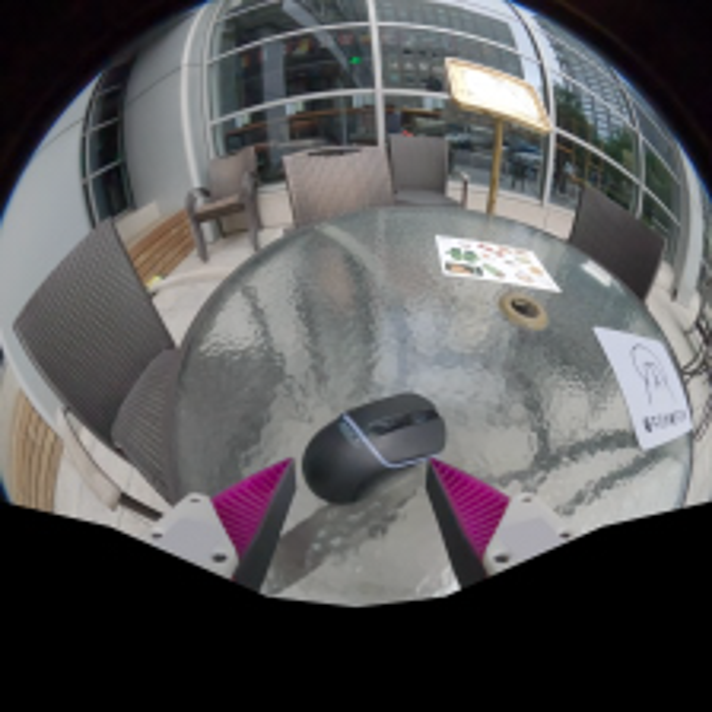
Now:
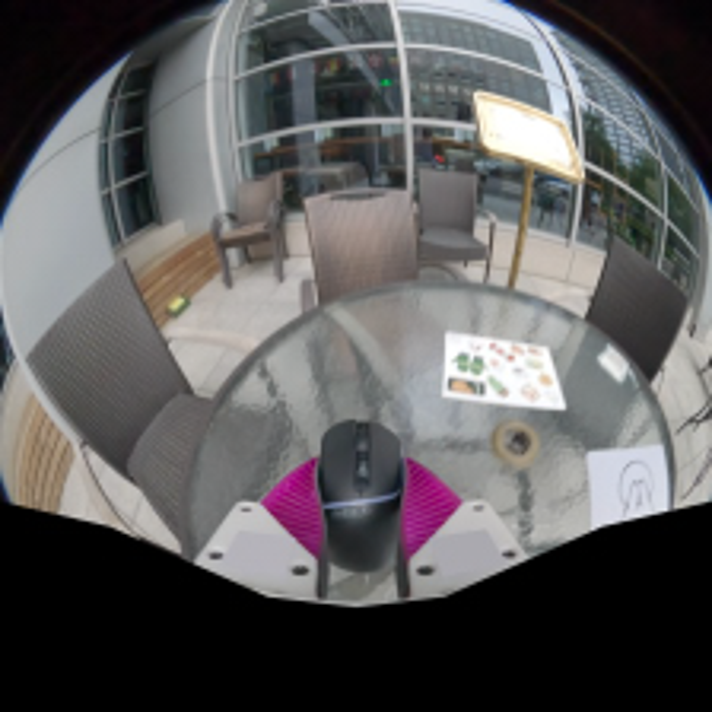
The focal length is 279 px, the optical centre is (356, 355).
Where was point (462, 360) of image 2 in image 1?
[455, 252]
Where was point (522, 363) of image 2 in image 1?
[512, 258]
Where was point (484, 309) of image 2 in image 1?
[468, 224]
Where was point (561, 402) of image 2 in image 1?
[555, 286]
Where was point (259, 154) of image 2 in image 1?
[230, 131]
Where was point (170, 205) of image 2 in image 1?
[144, 189]
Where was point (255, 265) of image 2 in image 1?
[230, 238]
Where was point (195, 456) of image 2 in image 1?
[187, 352]
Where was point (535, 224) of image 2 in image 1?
[507, 187]
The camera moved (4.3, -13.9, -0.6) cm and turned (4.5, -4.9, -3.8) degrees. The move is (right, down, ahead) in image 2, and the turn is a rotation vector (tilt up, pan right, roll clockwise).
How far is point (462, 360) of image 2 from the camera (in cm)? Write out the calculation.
Same point in image 1: (455, 252)
Lens distortion: too large to triangulate
Estimated depth: about 44.8 cm
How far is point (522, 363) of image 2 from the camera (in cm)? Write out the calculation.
Same point in image 1: (512, 258)
Lens distortion: too large to triangulate
Estimated depth: about 42.9 cm
